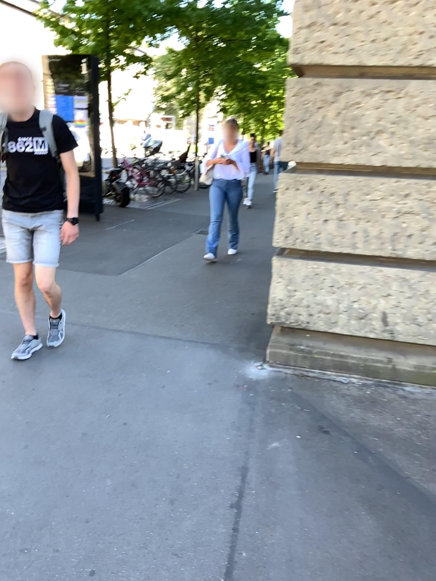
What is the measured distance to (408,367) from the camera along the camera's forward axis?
3.00m

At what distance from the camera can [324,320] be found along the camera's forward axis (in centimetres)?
302

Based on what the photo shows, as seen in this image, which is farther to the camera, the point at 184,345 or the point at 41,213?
the point at 184,345

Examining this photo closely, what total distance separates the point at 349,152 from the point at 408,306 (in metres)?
0.96

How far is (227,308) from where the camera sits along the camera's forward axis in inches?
165

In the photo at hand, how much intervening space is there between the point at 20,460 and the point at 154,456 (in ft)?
1.91

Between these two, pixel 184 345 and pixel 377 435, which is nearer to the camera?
pixel 377 435

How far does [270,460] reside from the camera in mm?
2246

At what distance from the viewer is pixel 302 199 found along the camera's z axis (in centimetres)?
285

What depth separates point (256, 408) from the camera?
8.82 feet

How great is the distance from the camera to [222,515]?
1902mm

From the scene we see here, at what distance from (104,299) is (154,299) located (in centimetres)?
43

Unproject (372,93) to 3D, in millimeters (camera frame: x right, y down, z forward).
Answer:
(824, -1052, 2615)

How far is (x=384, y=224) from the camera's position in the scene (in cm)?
278

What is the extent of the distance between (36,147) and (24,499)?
185cm

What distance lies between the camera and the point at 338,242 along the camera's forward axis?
9.45 feet

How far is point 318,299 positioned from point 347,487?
121 centimetres

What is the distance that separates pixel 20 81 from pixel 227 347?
2069mm

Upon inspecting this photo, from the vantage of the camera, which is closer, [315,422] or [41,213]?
[315,422]

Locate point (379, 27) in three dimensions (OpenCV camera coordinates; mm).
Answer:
(830, -1355, 2520)

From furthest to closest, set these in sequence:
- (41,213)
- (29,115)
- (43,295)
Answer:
(43,295), (41,213), (29,115)

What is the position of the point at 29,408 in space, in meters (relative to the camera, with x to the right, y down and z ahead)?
(-0.98, 0.62, 2.52)

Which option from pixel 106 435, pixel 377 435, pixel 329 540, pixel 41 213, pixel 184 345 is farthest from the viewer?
pixel 184 345
